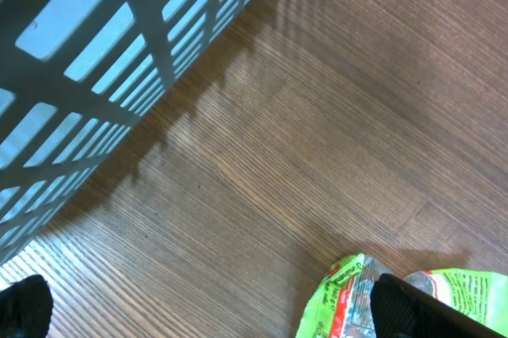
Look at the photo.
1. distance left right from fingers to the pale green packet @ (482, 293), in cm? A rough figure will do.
23 cm to the right
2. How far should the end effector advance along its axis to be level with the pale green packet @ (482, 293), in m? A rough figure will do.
0.13 m
